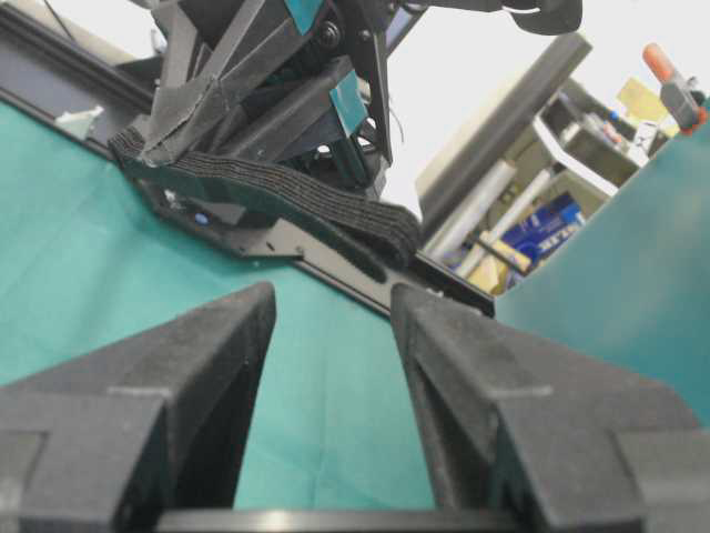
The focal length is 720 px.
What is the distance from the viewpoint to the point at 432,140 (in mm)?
2793

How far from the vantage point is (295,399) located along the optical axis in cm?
58.9

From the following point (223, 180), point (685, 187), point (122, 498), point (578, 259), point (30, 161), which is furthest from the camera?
point (578, 259)

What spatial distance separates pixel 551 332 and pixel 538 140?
201.5 centimetres

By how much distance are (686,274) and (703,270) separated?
0.061 ft

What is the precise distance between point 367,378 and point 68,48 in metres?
0.51

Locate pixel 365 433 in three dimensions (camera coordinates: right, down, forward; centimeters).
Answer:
(1.2, 13.5, 60.9)

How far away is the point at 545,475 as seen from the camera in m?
0.08

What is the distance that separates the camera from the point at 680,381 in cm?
60.8

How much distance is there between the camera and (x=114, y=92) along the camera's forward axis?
82.9 centimetres

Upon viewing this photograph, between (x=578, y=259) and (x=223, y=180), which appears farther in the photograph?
(x=578, y=259)

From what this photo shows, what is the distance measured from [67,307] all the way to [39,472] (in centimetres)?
47.4

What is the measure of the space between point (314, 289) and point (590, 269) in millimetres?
316

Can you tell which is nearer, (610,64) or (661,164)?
(661,164)

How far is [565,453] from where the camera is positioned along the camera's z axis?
78 mm

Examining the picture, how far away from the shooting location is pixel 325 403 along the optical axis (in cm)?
60.8

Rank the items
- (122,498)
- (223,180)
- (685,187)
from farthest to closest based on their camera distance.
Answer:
1. (685,187)
2. (223,180)
3. (122,498)

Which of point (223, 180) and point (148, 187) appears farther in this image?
point (148, 187)

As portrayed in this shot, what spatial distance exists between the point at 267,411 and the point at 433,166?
2387 millimetres

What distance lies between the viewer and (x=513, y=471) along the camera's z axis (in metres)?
0.08

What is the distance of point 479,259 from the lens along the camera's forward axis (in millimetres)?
2711

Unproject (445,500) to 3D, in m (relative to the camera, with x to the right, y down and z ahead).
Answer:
(0.015, 0.037, 0.117)

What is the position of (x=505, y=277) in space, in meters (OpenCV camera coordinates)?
(0.570, 0.010, 2.668)
